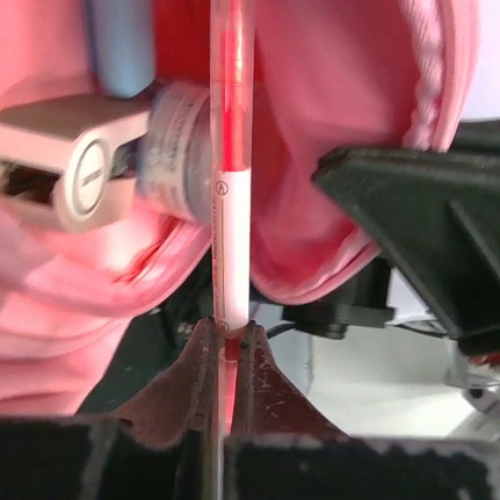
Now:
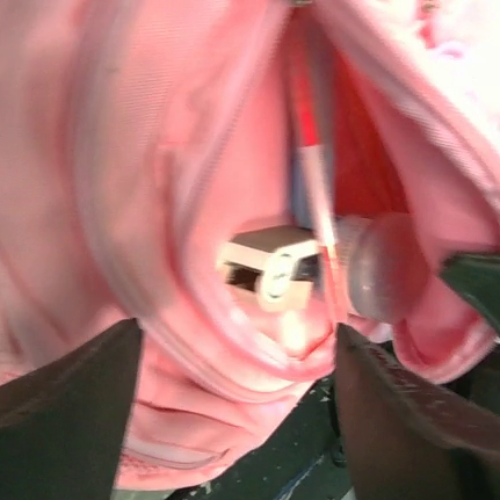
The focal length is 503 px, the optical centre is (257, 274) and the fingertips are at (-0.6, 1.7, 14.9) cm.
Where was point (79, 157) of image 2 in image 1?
out of view
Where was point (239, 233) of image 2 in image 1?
[4, 108]
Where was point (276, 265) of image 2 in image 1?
[85, 159]
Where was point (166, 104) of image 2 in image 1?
out of view
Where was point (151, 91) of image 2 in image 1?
out of view
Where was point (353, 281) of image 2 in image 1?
[189, 179]
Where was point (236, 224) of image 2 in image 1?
out of view
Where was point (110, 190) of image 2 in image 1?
out of view
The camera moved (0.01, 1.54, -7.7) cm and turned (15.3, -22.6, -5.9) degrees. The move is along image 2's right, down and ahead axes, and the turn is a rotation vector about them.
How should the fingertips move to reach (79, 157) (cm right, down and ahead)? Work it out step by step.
Same point in image 1: out of view, so can't triangulate
Depth by eye: about 15.2 cm
Right of the camera = (x - centre x) * depth / focal length = (79 - 257) * 15.2 / 503 = -5.4 cm
Down from the camera = (y - centre y) * depth / focal length = (157 - 274) * 15.2 / 503 = -3.5 cm
Offset = (right, down, depth) - fingertips = (-5.4, -3.5, 15.2) - (-0.6, 1.7, 14.9) = (-4.8, -5.2, 0.3) cm
Between the fingers? no
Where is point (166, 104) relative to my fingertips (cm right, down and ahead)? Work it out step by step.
Same point in image 1: out of view, so can't triangulate
Depth by eye: about 15.4 cm
Right of the camera = (x - centre x) * depth / focal length = (166 - 257) * 15.4 / 503 = -2.8 cm
Down from the camera = (y - centre y) * depth / focal length = (104 - 274) * 15.4 / 503 = -5.2 cm
Offset = (right, down, depth) - fingertips = (-2.8, -5.2, 15.4) - (-0.6, 1.7, 14.9) = (-2.2, -6.9, 0.5) cm
Between the fingers? no
